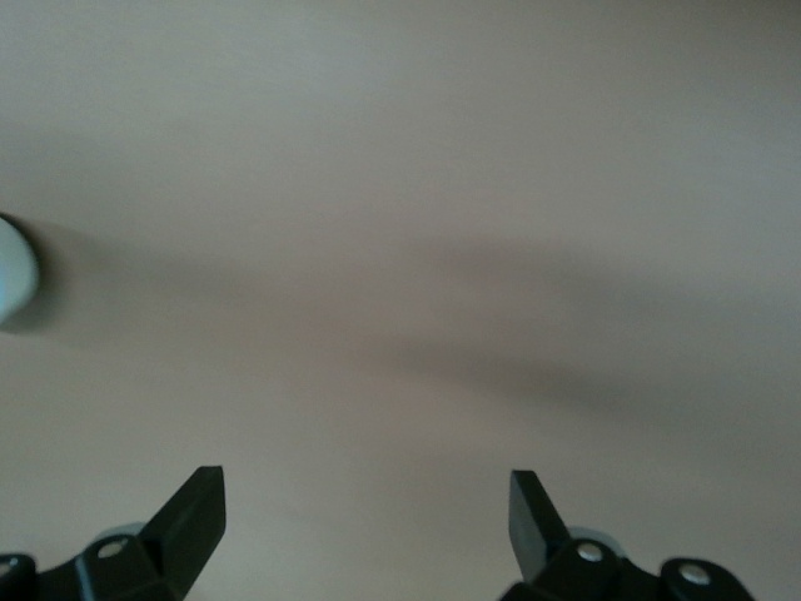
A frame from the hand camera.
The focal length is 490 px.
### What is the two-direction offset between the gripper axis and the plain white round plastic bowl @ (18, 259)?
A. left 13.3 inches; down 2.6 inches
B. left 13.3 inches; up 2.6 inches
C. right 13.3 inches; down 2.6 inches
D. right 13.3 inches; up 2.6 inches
B

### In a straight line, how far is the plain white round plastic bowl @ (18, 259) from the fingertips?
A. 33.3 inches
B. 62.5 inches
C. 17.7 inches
C

